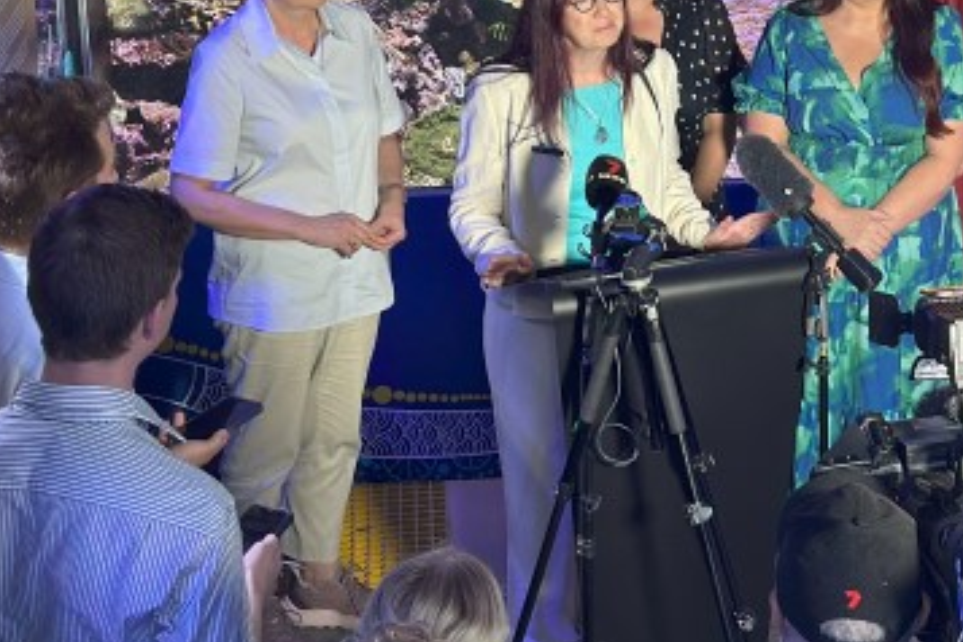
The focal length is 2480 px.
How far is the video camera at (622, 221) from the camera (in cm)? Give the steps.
Opposite edges: (616, 157), (625, 285)
True size ≈ 22.2 cm
Size in the image = √((625 − 616)² + (285 − 157)²) = 128 px
Distance = focal length × true size / size in the image = 2480 × 22.2 / 128 = 430.1 cm
